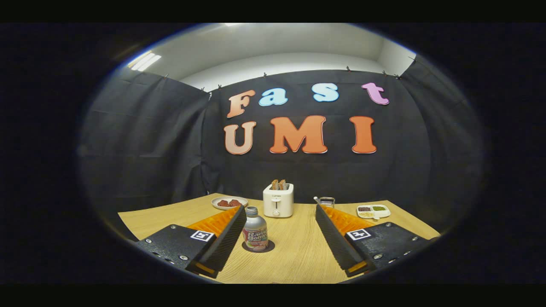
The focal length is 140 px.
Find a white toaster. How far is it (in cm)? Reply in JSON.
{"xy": [277, 197], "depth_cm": 60.2}
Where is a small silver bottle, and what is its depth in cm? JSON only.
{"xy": [254, 229], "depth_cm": 30.9}
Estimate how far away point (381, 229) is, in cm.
6.4
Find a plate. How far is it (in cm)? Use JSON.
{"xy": [226, 198], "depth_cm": 87.6}
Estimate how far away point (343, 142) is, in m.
0.806
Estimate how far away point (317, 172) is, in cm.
86.1
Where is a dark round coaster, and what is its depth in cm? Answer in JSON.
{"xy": [270, 247], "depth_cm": 36.4}
